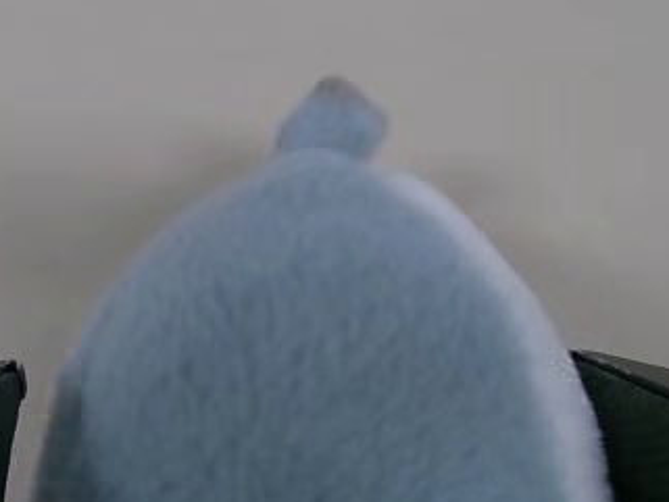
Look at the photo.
the grey pouch at column 319, row 482 range from camera: 0.079 m.
point column 357, row 411 z-depth: 0.081 m.
measured depth of point column 363, row 384: 0.082 m.
